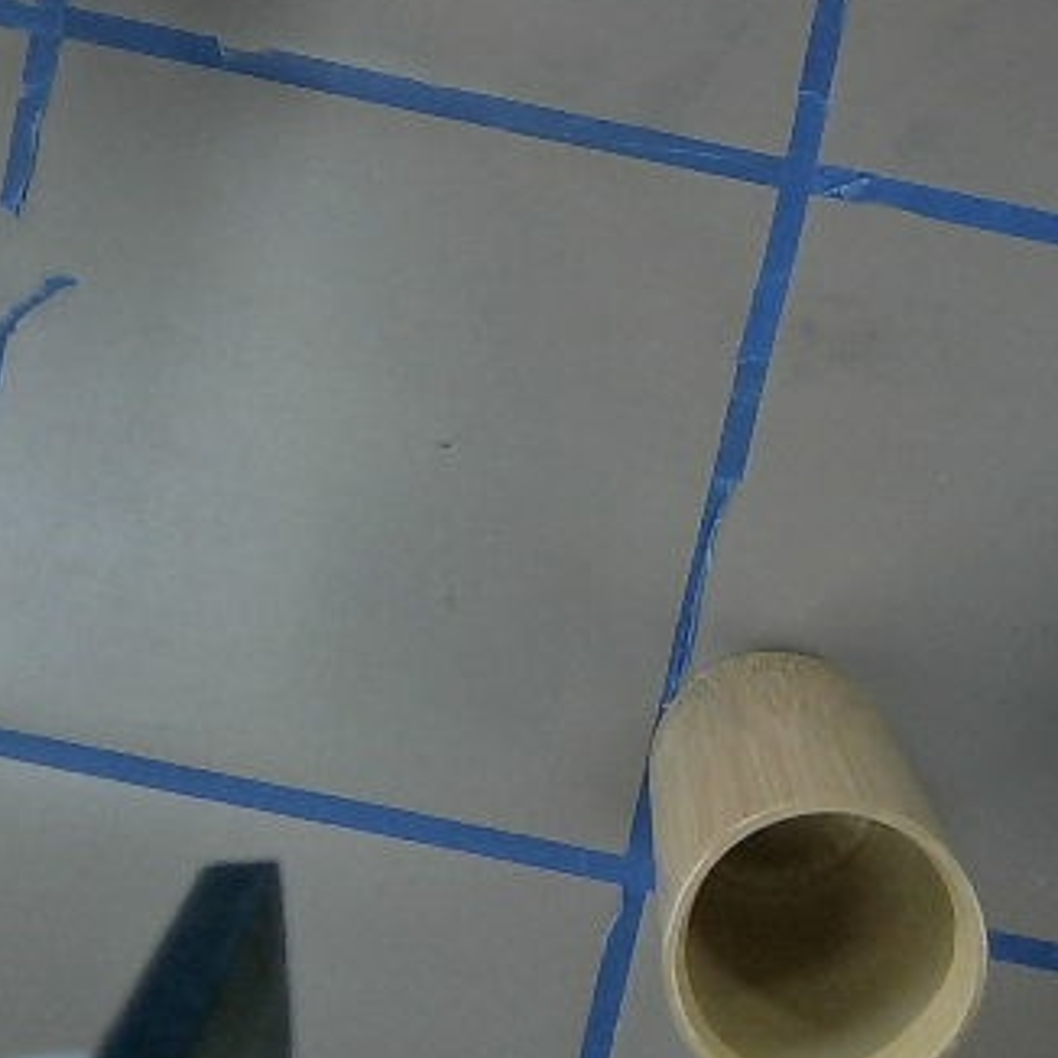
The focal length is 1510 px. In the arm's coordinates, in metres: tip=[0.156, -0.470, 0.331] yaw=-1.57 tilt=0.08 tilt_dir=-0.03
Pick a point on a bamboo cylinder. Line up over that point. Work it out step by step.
Bamboo cylinder: pixel (822, 923)
Going straight down, the gripper lands at: (662, 486)
Gap right in the image ≈ 0.046 m
Gap up in the image ≈ -0.132 m
Image right, in the arm's axes = (cos(yaw), sin(yaw)) = (cos(-1.57), sin(-1.57)) = (0.001, -1.000)
Image up, in the arm's axes = (-sin(yaw), cos(yaw)) = (1.000, 0.001)
Move = gap right × image right + gap up × image up = 0.046 × (0.001, -1.000) + (-0.132) × (1.000, 0.001) = (-0.132, -0.046) m
Target = tip + move = (0.156, -0.470) + (-0.132, -0.046) = (0.024, -0.516) m
Length of the move = √((-0.132)² + (-0.046)²) = 0.140 m
Lined up to begin with (within 0.02 m)? 0.140 ≥ 0.02, so no
